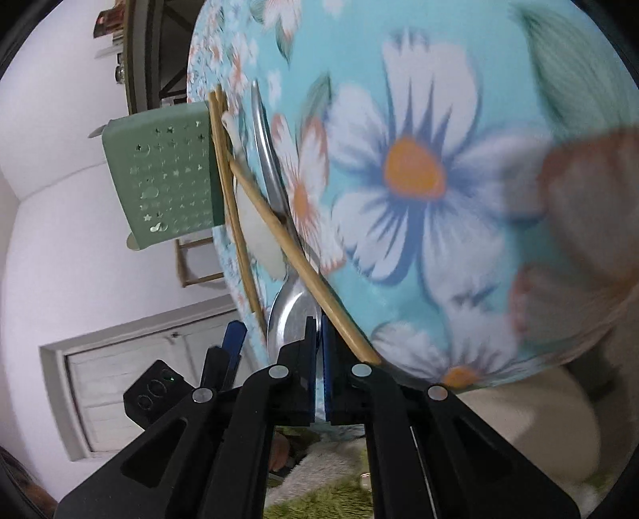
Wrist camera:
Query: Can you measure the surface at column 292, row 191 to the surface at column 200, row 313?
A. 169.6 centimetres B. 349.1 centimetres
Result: A. 169.6 centimetres
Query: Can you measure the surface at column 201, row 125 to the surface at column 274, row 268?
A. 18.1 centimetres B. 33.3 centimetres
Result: A. 18.1 centimetres
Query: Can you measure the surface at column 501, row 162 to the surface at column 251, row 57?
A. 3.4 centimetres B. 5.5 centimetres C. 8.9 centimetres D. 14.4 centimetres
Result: D. 14.4 centimetres
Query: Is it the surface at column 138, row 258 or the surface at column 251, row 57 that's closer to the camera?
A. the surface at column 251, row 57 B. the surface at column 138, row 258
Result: A. the surface at column 251, row 57
